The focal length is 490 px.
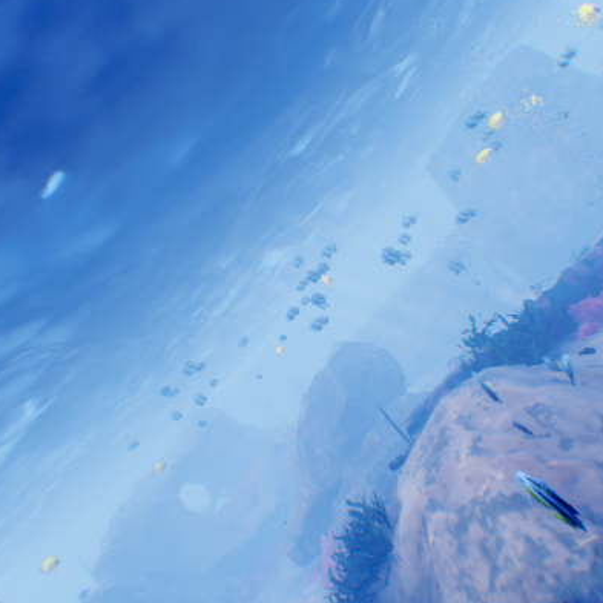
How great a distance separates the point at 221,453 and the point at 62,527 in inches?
1107

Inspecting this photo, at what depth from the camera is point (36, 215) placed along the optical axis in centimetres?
1067

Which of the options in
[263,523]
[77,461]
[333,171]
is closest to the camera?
[333,171]

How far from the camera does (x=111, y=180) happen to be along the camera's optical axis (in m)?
11.8

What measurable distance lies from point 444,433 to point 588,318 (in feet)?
15.2

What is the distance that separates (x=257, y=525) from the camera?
28168mm

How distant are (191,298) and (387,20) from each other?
1431 cm

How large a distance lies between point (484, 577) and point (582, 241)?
82.7ft

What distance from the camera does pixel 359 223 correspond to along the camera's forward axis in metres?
47.4

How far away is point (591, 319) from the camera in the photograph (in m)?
10.8

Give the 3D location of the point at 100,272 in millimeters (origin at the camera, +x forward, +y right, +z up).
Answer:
(14877, -6162, 857)

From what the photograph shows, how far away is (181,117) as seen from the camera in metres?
12.2

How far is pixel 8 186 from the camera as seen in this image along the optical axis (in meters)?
9.43

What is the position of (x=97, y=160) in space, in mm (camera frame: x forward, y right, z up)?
(10904, -4541, 3104)

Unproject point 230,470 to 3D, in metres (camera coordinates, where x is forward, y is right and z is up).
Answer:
(35.61, -5.25, -12.55)

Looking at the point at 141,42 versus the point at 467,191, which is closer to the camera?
the point at 141,42

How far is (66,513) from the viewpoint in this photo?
45.7m

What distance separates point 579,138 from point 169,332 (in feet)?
79.3

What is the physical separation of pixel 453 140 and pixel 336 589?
1174 inches

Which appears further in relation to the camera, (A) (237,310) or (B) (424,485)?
(A) (237,310)

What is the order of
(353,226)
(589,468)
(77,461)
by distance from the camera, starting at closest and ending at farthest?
(589,468), (77,461), (353,226)

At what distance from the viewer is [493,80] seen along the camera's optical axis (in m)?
30.8

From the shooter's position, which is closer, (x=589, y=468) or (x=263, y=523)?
(x=589, y=468)
